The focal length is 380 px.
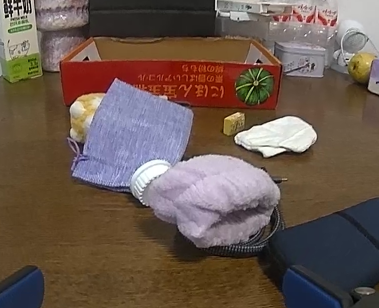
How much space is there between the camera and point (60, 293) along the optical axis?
8.94 inches

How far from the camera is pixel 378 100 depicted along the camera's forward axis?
65.1 centimetres

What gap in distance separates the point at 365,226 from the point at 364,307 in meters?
0.19

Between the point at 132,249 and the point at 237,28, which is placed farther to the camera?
the point at 237,28

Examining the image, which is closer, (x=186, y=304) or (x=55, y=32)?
(x=186, y=304)

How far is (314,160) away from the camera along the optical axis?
1.352 feet

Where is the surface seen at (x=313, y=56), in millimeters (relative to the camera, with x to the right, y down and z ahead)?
(265, -209, 752)

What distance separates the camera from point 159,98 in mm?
419

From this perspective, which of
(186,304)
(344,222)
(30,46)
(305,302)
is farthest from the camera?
(30,46)

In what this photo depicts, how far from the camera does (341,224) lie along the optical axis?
10.18 inches

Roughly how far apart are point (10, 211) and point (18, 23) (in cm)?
49.3

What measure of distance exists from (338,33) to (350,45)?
0.04 metres

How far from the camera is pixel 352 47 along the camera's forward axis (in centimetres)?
81.7

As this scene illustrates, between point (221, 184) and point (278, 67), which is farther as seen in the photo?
point (278, 67)

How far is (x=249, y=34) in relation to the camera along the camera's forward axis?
75.2cm

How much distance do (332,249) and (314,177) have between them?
150 millimetres

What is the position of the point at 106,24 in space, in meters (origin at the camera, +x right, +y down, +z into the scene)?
(-0.165, -0.263, 0.716)

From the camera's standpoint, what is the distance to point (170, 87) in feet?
1.76

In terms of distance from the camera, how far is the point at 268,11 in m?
0.69

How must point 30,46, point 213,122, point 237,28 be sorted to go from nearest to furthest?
point 213,122 < point 30,46 < point 237,28

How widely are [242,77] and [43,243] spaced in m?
0.37

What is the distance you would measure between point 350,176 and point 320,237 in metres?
0.17

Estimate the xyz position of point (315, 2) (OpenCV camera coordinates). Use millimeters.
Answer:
(302, -361, 807)
